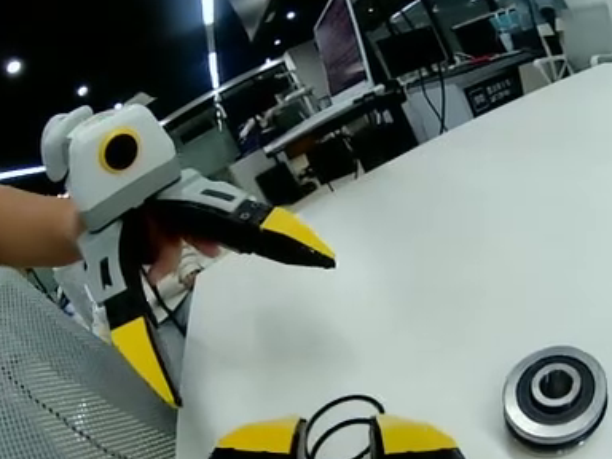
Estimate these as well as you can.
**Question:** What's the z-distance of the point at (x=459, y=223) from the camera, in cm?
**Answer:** approx. 26.2 centimeters

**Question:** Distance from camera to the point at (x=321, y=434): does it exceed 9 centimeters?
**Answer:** yes

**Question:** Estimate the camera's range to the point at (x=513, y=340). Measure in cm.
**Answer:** approx. 13.6 centimeters

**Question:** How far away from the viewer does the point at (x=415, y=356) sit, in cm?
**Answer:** approx. 16.4 centimeters

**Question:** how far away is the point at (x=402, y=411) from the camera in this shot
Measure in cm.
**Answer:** approx. 13.6 centimeters

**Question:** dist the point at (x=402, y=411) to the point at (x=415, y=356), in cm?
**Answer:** approx. 3.6 centimeters

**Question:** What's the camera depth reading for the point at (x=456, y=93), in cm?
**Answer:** approx. 173.0 centimeters

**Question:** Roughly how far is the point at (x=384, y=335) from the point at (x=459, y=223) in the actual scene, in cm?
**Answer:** approx. 12.9 centimeters

